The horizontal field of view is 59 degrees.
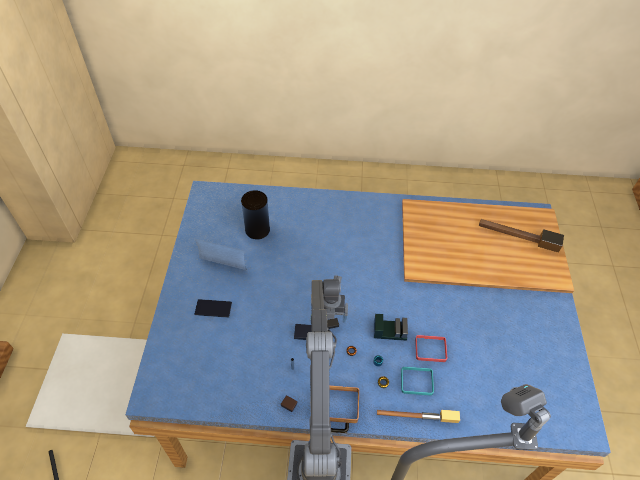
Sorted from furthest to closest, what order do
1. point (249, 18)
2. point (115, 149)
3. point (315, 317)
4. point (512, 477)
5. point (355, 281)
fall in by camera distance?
1. point (115, 149)
2. point (249, 18)
3. point (512, 477)
4. point (355, 281)
5. point (315, 317)

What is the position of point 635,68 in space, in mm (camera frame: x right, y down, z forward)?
(1754, -953, 3114)

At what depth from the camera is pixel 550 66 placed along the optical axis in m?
3.14

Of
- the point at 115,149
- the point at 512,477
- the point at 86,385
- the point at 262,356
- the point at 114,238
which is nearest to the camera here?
the point at 262,356

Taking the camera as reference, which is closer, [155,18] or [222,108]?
[155,18]

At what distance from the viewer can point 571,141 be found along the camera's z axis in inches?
139.95

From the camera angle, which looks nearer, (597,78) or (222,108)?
(597,78)

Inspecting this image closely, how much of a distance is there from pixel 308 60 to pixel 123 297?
170.3 cm

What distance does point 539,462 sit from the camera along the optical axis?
1991 mm

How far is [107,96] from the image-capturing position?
353.4 centimetres

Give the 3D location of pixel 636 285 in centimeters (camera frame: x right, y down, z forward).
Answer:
(182.9, 26.3, 323.8)

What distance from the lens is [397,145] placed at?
3685mm

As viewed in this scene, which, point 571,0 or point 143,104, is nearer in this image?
point 571,0

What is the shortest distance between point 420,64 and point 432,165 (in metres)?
0.81

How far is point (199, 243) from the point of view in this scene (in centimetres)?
231.1

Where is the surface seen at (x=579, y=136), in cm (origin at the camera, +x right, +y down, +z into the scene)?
(163.0, -65.0, 351.9)

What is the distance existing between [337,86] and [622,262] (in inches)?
78.62

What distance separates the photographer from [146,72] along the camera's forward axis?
3369 millimetres

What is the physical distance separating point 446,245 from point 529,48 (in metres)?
1.37

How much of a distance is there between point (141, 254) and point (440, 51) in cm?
207.2

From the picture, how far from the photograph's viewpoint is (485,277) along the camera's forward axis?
2347mm

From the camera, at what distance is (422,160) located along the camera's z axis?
12.383 feet

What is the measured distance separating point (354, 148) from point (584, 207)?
152.9 centimetres
